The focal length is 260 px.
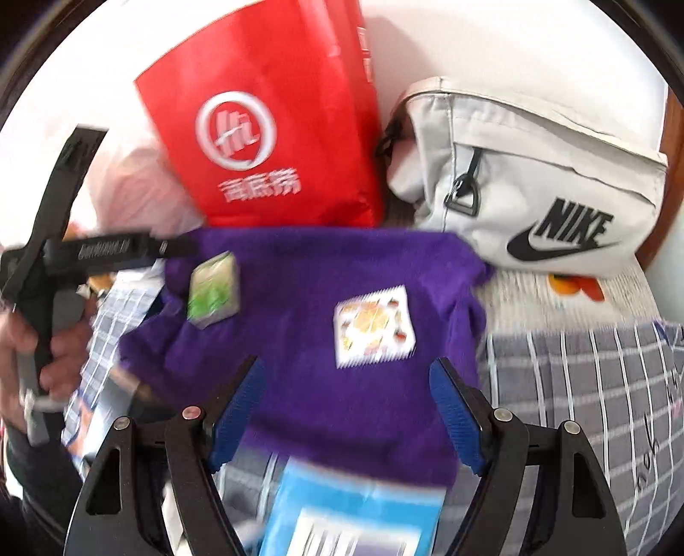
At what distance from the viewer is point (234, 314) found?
0.852 feet

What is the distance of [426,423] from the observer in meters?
0.165

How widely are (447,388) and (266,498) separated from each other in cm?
16.9

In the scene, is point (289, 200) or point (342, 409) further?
point (289, 200)

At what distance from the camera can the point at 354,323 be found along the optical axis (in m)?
0.226

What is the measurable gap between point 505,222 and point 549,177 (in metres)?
0.061

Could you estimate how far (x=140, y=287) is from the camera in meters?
0.330

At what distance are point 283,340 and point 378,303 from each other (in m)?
0.092

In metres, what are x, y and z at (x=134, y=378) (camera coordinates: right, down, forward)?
(-0.187, 0.076, 0.165)

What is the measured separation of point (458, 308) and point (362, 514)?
0.156 metres

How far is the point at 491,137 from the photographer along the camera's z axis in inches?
6.33

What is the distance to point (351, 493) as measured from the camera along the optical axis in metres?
0.104

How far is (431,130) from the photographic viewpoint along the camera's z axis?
0.608ft

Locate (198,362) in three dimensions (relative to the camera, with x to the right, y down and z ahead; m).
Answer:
(-0.152, 0.073, 0.231)

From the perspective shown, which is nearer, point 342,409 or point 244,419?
point 244,419

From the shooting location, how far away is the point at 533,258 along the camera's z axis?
20.8cm

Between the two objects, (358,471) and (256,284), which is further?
(256,284)

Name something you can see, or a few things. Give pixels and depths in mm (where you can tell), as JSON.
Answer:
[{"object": "purple towel", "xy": [308, 274], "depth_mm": 273}, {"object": "checked sheet", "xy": [577, 377]}, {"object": "red paper bag", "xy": [274, 128], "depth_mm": 193}, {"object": "green tissue pack", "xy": [214, 295], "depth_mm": 248}, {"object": "blue packet", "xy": [355, 513], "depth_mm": 96}, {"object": "grey Nike pouch", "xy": [535, 184], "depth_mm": 165}]
